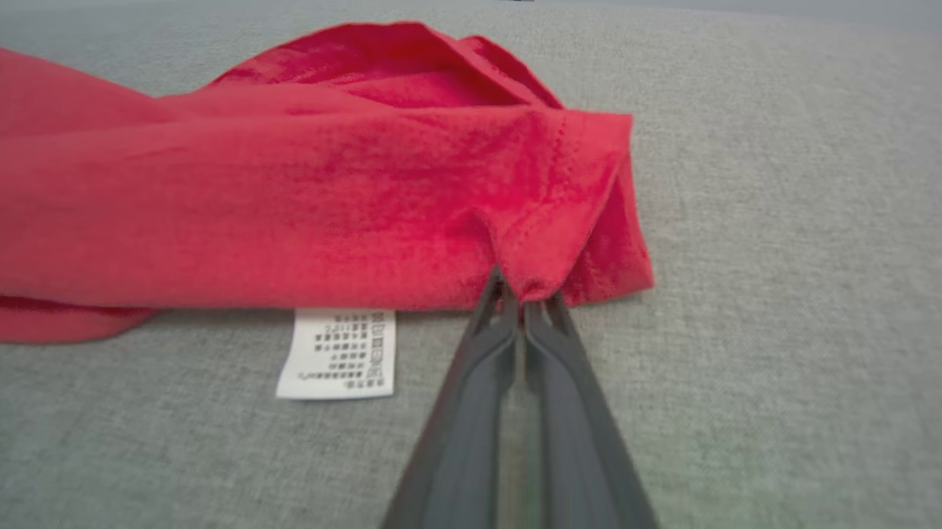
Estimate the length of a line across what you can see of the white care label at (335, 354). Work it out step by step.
Real size: about 2.7 cm
Opposite edges: (288, 354), (396, 354)
Size in the image = 396 - 288 = 108 px
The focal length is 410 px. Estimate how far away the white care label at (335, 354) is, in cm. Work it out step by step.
Distance from the camera = focal length * real size / size in the image = 410 * 2.7 / 108 = 10.2 cm
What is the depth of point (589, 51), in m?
0.21
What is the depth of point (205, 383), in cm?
9.8
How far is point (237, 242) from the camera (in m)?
0.10
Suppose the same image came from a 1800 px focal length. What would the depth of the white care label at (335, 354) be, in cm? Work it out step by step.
Distance from the camera = focal length * real size / size in the image = 1800 * 2.7 / 108 = 45.0 cm
